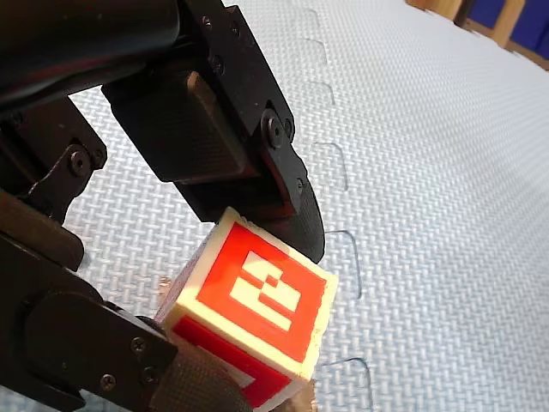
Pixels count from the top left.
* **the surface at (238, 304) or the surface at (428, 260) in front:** the surface at (238, 304)
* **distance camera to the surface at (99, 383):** 0.08 meters
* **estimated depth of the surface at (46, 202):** 0.12 meters
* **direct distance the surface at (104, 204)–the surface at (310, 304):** 0.09 meters
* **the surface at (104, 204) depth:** 0.19 meters
